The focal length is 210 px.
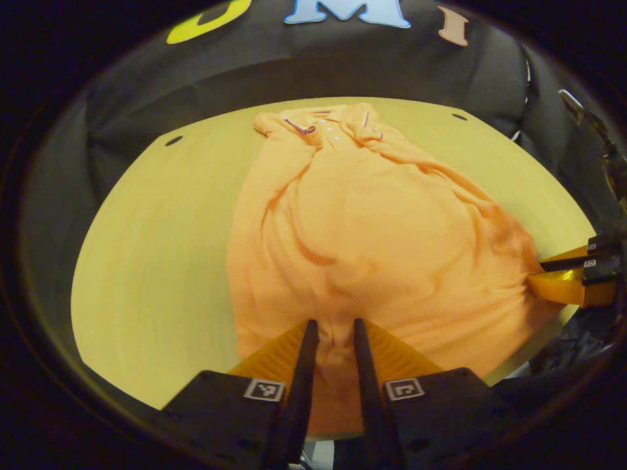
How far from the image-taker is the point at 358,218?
211mm

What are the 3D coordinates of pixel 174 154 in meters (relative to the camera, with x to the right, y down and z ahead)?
(-0.350, -0.224, 0.395)

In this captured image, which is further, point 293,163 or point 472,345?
point 293,163

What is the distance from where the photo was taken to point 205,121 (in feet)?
1.698

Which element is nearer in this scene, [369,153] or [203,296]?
[203,296]

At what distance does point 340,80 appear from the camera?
48.9 cm

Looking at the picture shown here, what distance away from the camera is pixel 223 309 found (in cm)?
16.2

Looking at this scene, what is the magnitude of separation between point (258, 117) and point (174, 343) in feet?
1.539

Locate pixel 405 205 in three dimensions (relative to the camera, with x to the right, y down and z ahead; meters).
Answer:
(0.104, -0.038, 0.219)

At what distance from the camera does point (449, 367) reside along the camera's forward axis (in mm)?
105

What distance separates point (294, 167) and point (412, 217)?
17.1cm

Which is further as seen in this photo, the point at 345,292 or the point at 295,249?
the point at 295,249

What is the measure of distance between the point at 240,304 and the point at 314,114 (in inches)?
17.93

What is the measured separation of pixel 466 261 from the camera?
0.543 feet

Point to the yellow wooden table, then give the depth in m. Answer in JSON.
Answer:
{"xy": [159, 261], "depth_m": 0.200}

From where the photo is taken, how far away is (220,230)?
0.220 metres

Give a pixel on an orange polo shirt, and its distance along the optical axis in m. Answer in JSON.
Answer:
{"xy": [361, 228], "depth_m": 0.202}

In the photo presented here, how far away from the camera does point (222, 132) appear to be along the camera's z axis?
0.422 meters

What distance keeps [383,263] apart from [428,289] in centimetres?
4.8
